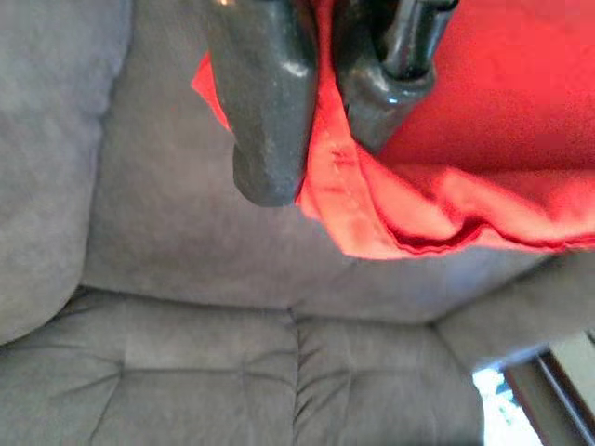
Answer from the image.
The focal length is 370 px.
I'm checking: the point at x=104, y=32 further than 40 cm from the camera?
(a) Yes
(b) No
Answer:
b
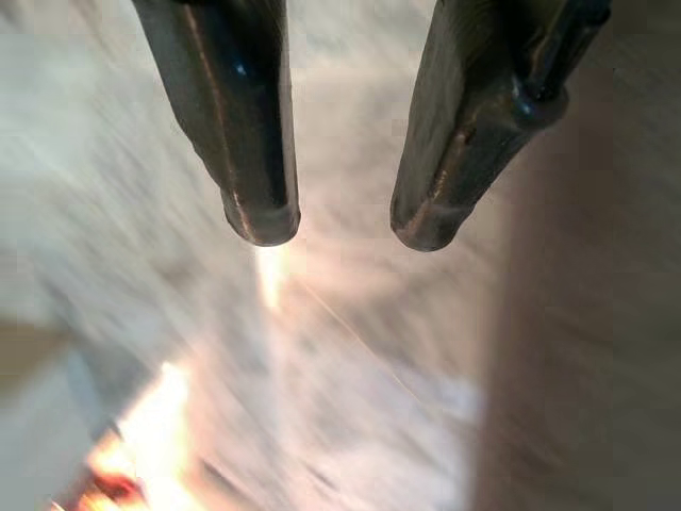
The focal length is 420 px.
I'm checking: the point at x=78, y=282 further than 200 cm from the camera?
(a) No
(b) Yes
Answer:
a
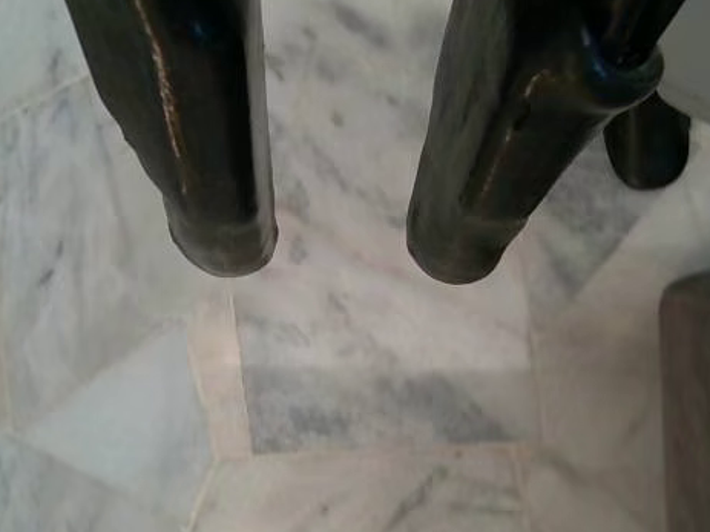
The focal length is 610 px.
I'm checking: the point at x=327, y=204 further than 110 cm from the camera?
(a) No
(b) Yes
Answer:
a
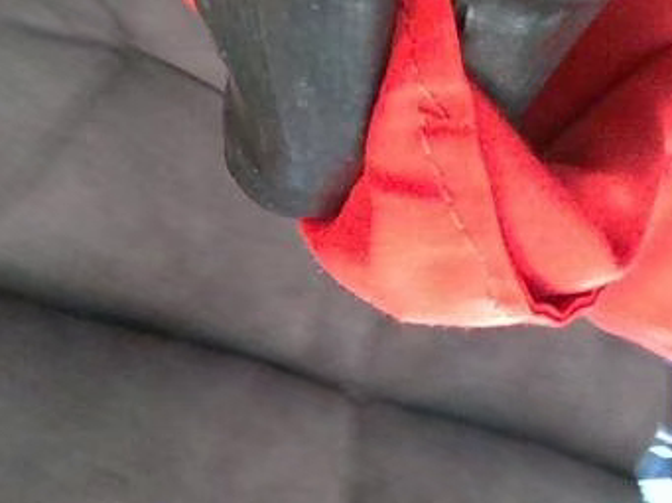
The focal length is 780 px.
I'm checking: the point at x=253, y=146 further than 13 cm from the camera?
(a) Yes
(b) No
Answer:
b
